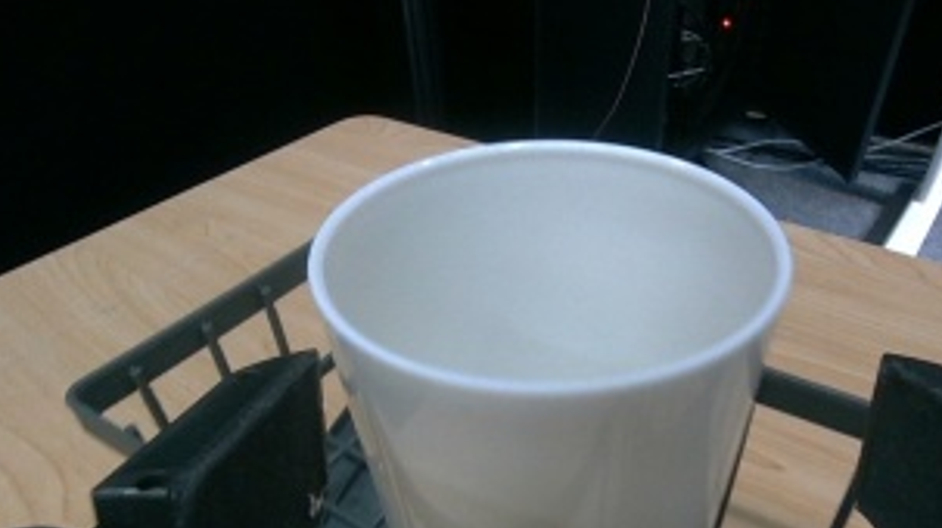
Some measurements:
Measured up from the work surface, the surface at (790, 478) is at 0.000 m.
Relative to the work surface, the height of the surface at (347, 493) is 0.030 m.
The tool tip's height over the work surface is 0.125 m.
